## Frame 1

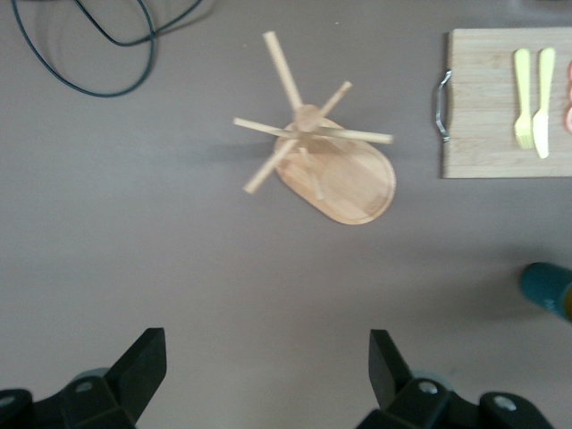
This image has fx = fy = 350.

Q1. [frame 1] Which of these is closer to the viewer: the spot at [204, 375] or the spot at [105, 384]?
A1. The spot at [105, 384].

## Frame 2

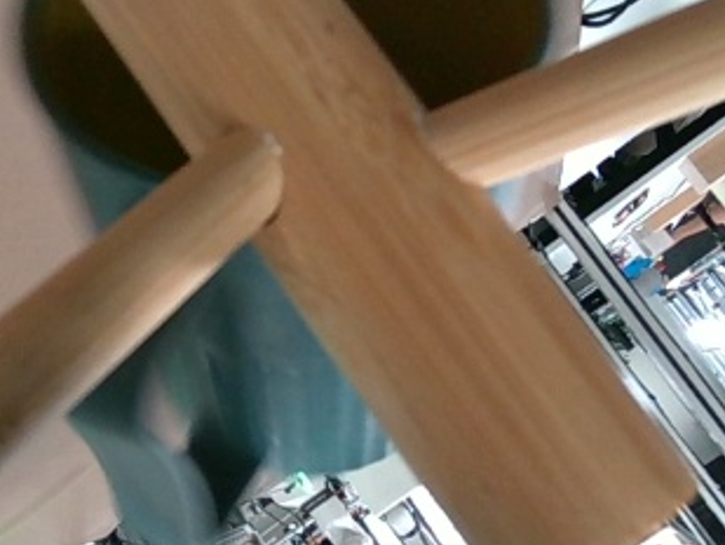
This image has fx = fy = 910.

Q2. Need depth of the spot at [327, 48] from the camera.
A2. 9.9 centimetres.

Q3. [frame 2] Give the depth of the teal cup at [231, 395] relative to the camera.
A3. 12.4 centimetres.

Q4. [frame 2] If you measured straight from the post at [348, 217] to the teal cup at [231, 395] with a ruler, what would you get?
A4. 4.0 centimetres.

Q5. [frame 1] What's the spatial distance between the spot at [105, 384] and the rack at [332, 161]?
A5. 50.9 centimetres.

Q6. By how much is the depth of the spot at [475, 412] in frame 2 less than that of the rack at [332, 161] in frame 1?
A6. 49.0 centimetres.

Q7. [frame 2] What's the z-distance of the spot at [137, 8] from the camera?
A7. 10.3 centimetres.

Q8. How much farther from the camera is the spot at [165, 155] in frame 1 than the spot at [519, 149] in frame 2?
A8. 48.9 centimetres.

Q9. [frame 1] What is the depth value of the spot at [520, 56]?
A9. 55.0 centimetres.

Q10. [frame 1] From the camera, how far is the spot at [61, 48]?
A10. 56.3 centimetres.

